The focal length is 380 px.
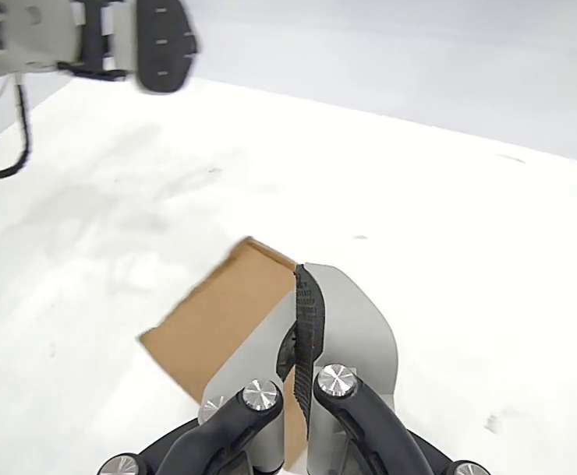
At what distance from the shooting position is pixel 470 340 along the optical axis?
0.224 meters

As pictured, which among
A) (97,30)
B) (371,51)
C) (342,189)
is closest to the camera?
(97,30)

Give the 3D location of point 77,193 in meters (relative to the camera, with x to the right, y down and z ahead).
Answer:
(-0.229, -0.045, 0.418)

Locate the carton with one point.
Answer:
[223, 345]

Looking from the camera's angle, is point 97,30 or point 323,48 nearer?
point 97,30

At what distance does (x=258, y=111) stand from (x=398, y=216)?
0.221 metres

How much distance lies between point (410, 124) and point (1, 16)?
0.311 m

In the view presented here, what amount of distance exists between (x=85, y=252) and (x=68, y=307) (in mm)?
58

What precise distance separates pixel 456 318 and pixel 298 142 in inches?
9.33

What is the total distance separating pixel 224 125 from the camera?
43.6 centimetres

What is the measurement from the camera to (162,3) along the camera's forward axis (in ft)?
0.811

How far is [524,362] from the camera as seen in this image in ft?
0.681

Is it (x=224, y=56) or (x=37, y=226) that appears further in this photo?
(x=224, y=56)

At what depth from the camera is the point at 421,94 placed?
146.9 cm

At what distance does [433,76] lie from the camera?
1.526 m

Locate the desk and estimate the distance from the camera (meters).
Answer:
(535, 275), 0.242 meters

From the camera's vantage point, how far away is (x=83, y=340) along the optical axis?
0.959 ft

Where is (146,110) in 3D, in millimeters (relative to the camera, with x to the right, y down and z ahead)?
(-182, -156, 498)

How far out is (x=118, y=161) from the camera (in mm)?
438
